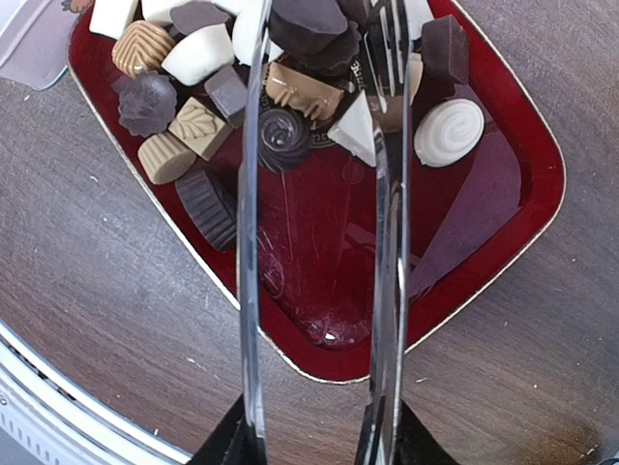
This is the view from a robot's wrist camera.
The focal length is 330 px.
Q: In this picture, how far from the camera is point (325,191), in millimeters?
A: Approximately 149 millimeters.
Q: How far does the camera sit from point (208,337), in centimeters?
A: Depth: 15.9 centimeters.
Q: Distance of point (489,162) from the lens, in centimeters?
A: I'd say 14.9 centimeters.
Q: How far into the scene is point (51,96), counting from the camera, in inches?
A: It's about 5.6 inches away.
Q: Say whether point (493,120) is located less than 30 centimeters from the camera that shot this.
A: Yes
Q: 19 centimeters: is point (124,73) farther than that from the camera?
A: No
